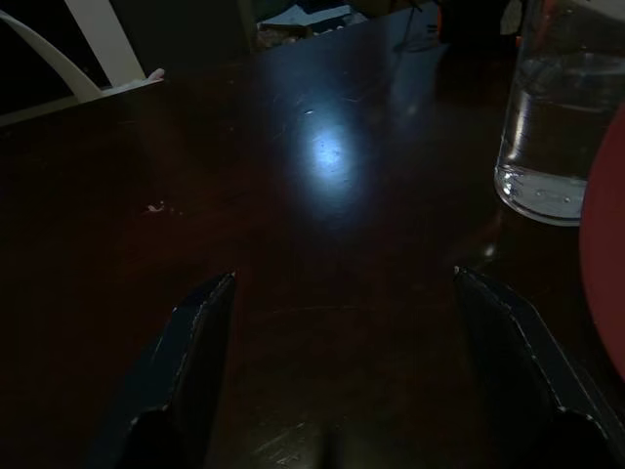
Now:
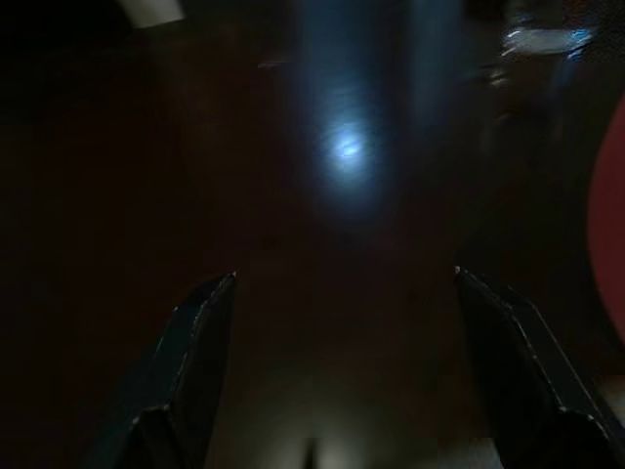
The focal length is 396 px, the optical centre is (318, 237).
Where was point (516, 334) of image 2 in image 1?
on the gripper
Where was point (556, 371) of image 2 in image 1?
on the gripper
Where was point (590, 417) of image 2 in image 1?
on the gripper
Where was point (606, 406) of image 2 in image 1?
on the gripper
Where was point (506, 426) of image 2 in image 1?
on the gripper
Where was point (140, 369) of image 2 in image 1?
on the gripper
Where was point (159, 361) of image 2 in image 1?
on the gripper
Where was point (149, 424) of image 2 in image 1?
on the gripper
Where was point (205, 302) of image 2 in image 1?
on the gripper
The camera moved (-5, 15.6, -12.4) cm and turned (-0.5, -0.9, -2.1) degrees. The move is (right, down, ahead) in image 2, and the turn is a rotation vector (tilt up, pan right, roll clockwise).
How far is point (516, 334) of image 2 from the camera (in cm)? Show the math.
Match in image 1: it moves with the camera, so can't triangulate
Depth ≈ 7.6 cm
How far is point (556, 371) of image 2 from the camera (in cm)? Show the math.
Match in image 1: it moves with the camera, so can't triangulate
Depth ≈ 6.8 cm
